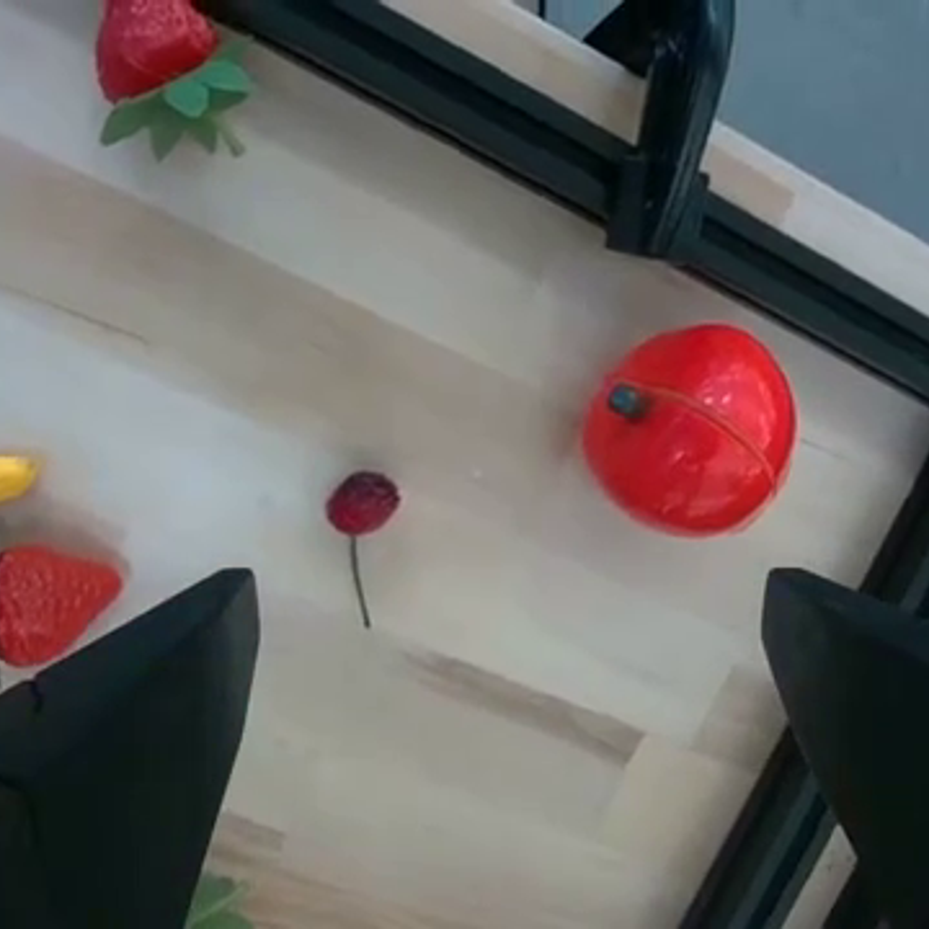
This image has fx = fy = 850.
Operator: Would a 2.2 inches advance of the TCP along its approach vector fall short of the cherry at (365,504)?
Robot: Yes.
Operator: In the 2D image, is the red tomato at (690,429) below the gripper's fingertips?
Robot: No.
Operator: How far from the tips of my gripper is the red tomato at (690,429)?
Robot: ~12.4 centimetres.
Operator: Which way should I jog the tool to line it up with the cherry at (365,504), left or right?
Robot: Left.
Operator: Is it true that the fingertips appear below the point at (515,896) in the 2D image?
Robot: No.
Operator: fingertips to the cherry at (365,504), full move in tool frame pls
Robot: 3.6 centimetres to the left, then 4.0 centimetres down, then 12.4 centimetres forward.
